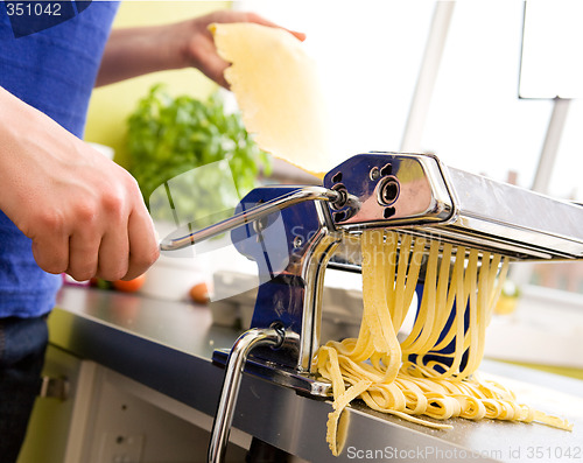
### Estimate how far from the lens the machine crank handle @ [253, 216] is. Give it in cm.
62.4

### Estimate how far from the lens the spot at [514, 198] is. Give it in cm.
60.9

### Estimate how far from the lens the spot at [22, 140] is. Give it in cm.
58.8

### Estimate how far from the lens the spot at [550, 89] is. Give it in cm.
80.0

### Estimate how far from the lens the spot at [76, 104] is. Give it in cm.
83.1

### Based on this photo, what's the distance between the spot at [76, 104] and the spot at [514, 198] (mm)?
413

